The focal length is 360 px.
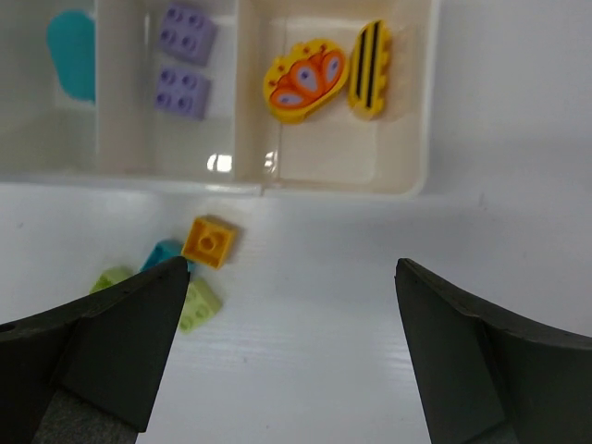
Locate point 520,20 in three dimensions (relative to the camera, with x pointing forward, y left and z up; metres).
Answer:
(0.267, -0.161, 0.148)

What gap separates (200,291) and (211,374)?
79 millimetres

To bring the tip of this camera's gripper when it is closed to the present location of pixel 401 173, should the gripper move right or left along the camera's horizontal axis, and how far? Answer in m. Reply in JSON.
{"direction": "right", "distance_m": 0.065}

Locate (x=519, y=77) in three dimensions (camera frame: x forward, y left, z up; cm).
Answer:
(27.1, -16.2, 10.7)

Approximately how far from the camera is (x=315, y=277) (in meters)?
0.294

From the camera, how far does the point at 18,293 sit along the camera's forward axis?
0.310 metres

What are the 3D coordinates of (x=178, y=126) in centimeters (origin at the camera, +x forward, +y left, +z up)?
(28.7, 10.0, 7.4)

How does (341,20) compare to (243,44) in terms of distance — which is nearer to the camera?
(243,44)

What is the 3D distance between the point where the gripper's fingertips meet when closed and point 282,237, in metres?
0.144

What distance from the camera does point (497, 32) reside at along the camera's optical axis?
268mm

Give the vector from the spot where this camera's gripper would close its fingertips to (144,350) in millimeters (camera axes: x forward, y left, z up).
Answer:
(-38, 43, -21)

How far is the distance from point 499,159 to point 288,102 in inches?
6.57

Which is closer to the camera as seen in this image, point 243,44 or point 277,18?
point 243,44

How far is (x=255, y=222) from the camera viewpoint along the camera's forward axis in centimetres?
29.2

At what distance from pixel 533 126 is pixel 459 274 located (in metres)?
0.126

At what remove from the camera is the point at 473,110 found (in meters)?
0.275

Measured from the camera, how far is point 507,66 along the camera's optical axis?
270 millimetres

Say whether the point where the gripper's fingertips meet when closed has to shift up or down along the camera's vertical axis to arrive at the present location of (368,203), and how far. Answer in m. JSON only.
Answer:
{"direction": "up", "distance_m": 0.032}

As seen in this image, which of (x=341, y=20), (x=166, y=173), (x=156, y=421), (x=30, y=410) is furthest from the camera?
(x=156, y=421)

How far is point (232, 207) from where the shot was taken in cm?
29.2

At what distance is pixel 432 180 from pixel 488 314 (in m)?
0.210

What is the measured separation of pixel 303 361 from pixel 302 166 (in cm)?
16.1

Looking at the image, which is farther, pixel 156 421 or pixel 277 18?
pixel 156 421

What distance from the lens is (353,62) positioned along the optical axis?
24.8 centimetres

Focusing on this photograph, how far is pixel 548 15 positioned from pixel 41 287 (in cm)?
45.9

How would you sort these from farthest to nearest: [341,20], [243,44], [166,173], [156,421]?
[156,421]
[166,173]
[341,20]
[243,44]

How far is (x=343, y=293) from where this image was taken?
0.294 metres
